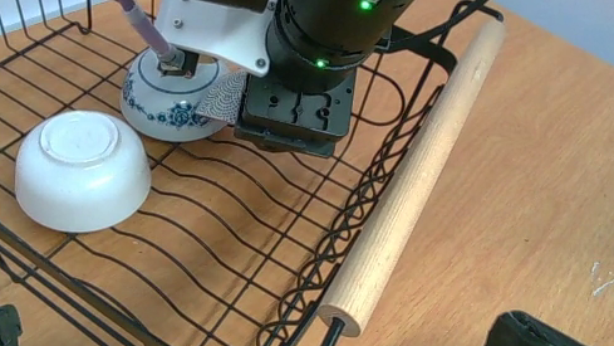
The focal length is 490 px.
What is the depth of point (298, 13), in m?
0.239
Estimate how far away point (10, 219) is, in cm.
41.0
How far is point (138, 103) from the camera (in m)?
0.444
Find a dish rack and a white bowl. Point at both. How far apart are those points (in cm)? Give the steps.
Dish rack: pixel (200, 292), depth ≈ 38.7 cm
White bowl: pixel (83, 178), depth ≈ 37.1 cm
Difference in the image plane ≈ 12.5 cm
Depth difference = 38.7 - 37.1 = 1.6 cm
Total distance = √(difference in the image plane² + depth difference²) = √(12.5² + 1.6²) = 12.6 cm
